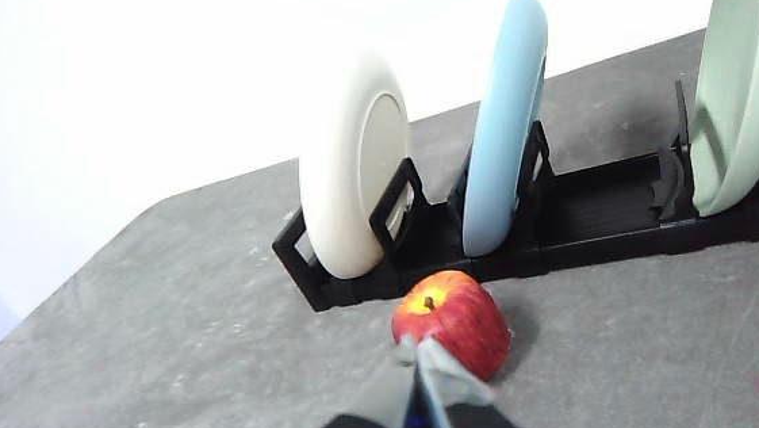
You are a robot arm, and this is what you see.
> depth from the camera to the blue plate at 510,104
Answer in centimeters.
37.1
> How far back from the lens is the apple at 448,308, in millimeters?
369
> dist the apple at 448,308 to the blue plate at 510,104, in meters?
0.129
